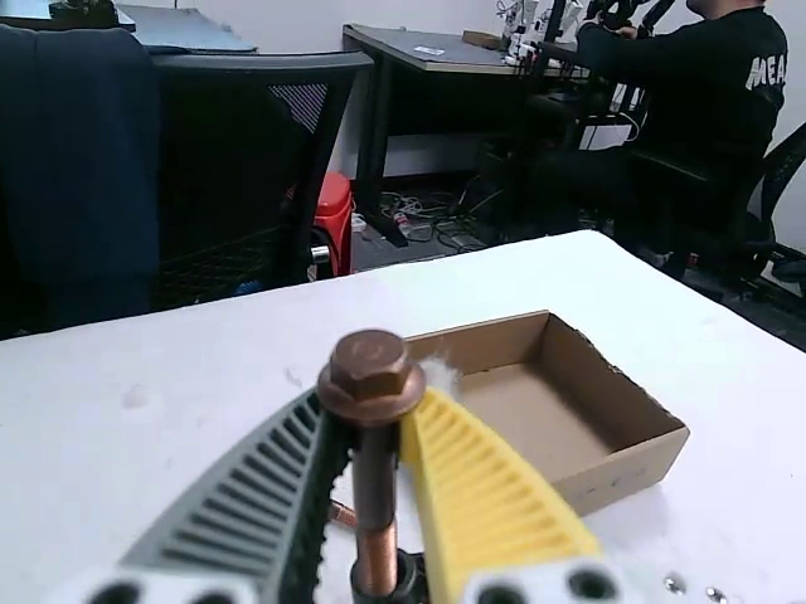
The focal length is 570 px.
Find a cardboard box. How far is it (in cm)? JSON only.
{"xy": [617, 459], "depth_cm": 33.6}
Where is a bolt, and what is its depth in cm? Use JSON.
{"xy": [370, 378], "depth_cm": 10.8}
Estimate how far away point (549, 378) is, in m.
0.47
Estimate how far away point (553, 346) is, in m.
0.47
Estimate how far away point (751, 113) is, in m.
1.43
